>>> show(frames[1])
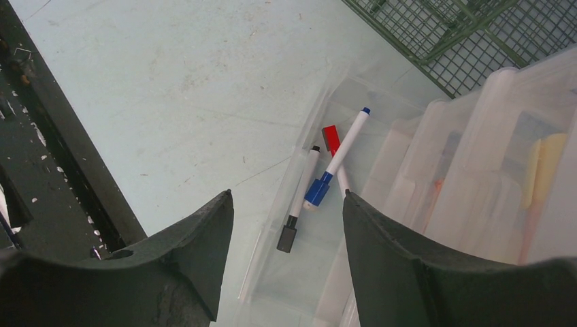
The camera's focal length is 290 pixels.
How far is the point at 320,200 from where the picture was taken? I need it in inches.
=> Approx. 11.0 in.
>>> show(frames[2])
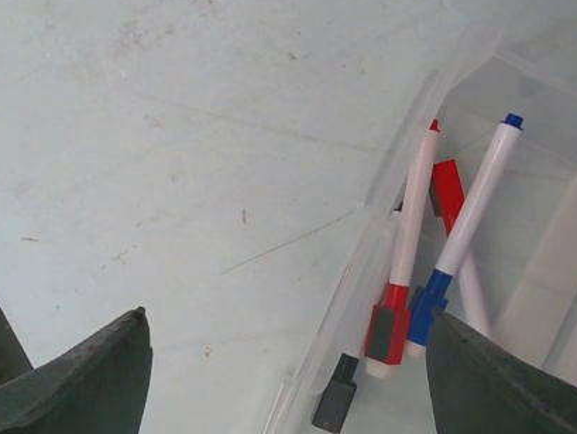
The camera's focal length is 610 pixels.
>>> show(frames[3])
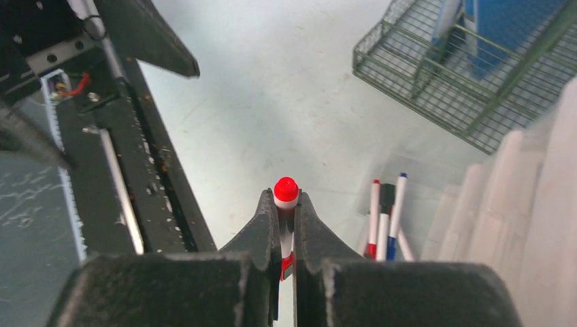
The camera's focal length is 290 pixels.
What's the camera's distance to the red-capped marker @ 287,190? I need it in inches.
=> Approx. 4.4 in.
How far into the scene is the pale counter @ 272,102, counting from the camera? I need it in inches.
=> Approx. 16.7 in.
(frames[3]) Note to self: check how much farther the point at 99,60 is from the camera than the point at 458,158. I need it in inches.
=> Approx. 5.0 in.
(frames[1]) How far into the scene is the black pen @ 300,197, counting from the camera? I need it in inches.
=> Approx. 11.2 in.
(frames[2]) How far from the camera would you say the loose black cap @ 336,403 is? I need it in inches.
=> Approx. 10.1 in.
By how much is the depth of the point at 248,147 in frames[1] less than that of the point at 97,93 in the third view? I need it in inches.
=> 6.6 in.
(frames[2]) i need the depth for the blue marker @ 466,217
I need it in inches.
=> Approx. 10.1 in.
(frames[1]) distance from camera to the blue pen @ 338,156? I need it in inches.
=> Approx. 10.9 in.
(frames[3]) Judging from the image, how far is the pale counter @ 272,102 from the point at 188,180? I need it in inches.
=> Approx. 6.3 in.
